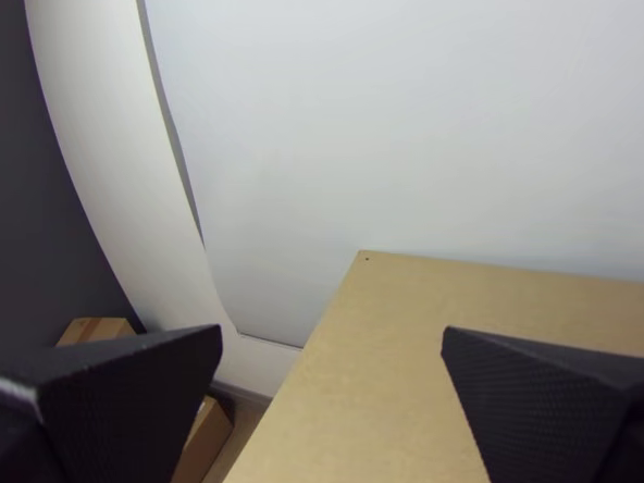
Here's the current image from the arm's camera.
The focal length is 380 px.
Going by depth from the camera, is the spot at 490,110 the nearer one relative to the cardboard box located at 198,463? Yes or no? Yes
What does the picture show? Two dark gripper fingers reach over a bare tan tabletop in front of a white panel, with cardboard boxes at the lower left.
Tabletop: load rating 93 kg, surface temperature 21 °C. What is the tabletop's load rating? 93 kg
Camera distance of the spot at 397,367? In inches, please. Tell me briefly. It's roughly 19.2 inches from the lens.
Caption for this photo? Empty tabletop beside a white panel
